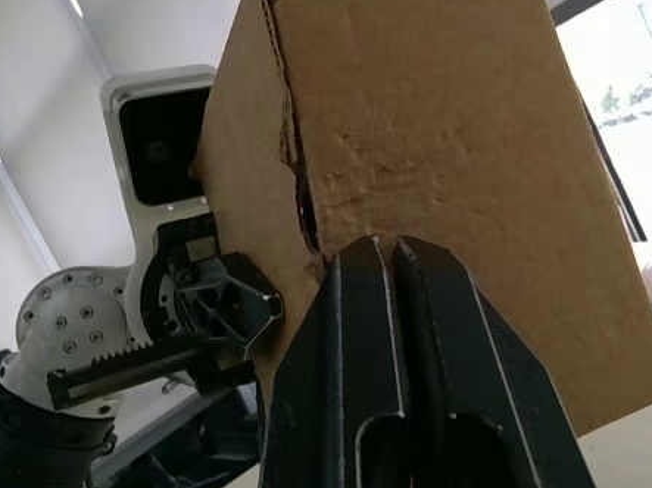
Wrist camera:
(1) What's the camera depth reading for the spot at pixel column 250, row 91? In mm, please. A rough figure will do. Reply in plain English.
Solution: The distance between the lens and the spot at pixel column 250, row 91 is 120 millimetres.
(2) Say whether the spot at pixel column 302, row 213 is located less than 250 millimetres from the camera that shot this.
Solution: Yes
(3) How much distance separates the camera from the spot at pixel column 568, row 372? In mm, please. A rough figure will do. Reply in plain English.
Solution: The spot at pixel column 568, row 372 sits 110 millimetres from the camera.
